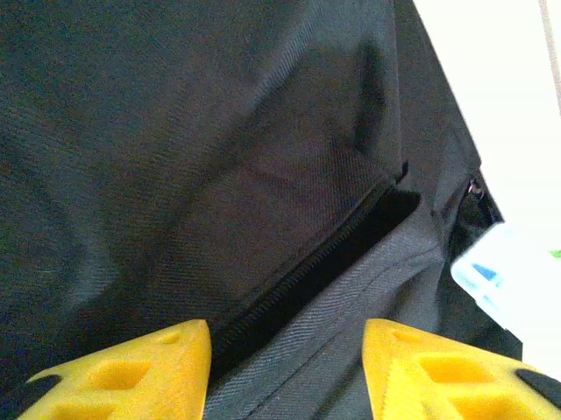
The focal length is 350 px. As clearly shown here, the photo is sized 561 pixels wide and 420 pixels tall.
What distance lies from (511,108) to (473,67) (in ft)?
0.264

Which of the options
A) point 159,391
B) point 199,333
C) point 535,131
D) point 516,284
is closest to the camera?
point 159,391

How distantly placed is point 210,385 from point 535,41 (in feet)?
1.736

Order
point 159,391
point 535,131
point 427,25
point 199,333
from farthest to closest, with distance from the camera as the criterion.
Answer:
point 535,131
point 427,25
point 199,333
point 159,391

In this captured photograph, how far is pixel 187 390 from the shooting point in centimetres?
7.5

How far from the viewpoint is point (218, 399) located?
0.092 m

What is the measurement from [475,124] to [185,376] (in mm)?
356

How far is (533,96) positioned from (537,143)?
57mm

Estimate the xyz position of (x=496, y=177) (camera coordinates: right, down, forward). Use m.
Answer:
(0.222, -0.033, 0.352)

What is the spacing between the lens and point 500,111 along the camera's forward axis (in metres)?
0.363

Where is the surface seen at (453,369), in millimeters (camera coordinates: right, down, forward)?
(36, 34, 72)

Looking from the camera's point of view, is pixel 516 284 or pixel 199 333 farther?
pixel 516 284

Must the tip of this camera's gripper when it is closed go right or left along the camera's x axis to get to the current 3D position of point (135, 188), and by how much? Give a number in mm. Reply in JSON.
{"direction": "left", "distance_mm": 40}

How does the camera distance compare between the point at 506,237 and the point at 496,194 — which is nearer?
the point at 506,237

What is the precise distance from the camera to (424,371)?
66 mm

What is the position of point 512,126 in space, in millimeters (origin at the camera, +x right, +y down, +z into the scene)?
(255, -92, 375)

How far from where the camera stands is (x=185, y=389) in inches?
2.89

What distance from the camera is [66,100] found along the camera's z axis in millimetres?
83

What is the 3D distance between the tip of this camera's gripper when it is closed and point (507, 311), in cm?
15.2

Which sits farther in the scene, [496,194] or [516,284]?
[496,194]

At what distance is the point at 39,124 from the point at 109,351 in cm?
5.4

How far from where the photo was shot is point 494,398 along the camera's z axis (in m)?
0.058

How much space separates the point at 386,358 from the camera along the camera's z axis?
0.075 metres

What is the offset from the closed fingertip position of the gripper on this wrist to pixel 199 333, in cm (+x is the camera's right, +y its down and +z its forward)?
(-2.2, -0.4, -0.9)

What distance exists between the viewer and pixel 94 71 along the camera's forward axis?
0.086 meters

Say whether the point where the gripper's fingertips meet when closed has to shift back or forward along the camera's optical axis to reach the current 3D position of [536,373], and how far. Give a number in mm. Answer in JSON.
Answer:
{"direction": "back", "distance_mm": 30}

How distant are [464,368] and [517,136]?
402 millimetres
